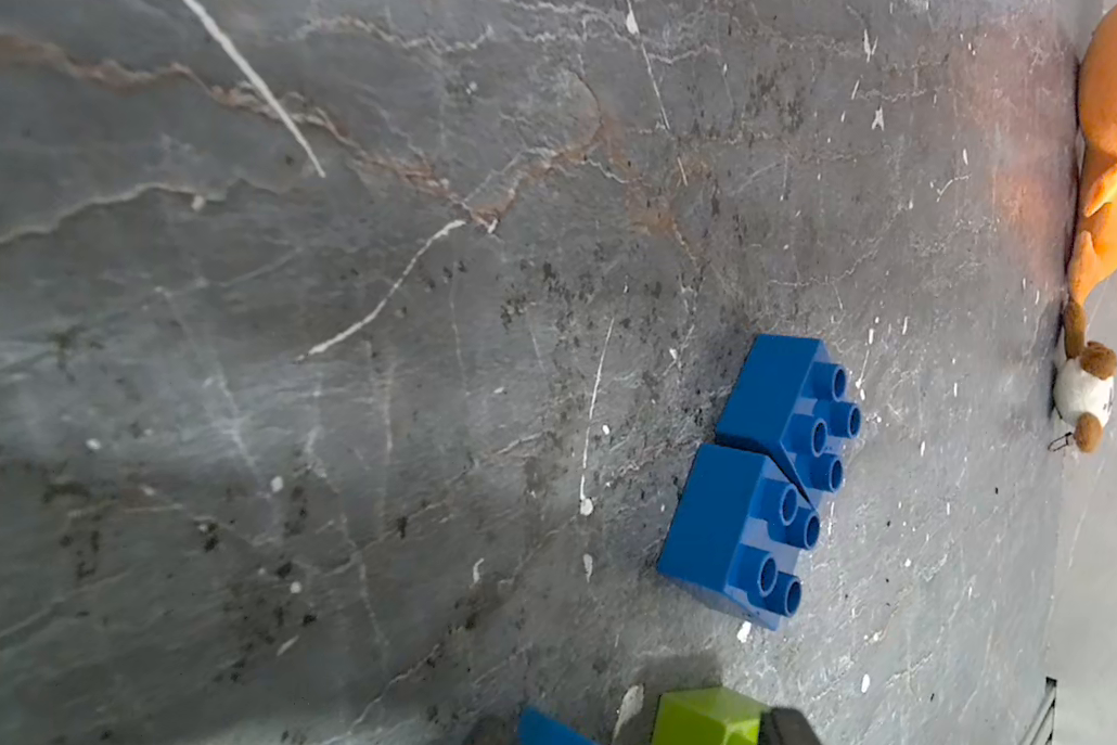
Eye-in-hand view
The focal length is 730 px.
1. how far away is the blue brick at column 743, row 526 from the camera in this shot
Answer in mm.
About 162 mm.
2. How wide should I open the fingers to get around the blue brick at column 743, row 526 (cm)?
About 3.2 cm.
